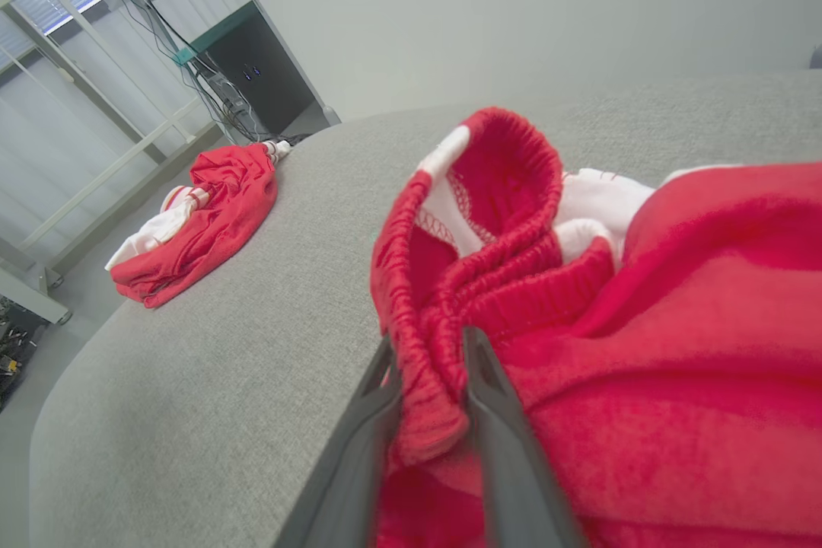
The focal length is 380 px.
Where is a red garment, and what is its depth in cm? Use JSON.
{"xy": [231, 214], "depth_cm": 32.3}
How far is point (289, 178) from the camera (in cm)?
38.2
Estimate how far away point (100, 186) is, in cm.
214.0
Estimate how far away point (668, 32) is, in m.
0.444
